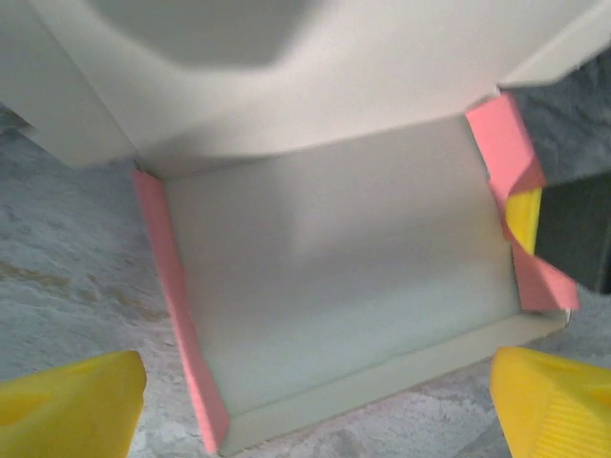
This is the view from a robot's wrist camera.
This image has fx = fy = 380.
Check whether the distance from the camera to the surface at (371, 413) is below 0.5 metres.
Yes.

Guess how far the surface at (476, 41) is from the lens. Answer in m. A rough figure will do.
0.15

Need to know if the surface at (552, 344) is further from the camera than the surface at (292, 296).
Yes.

What's the depth to the surface at (281, 93)? Answer in m. A rough figure will do.
0.14

Less than 0.08 metres between the lens and the surface at (40, 315)?
No.

What is the depth value of the surface at (176, 160)? Answer in m. A rough figure will do.
0.18

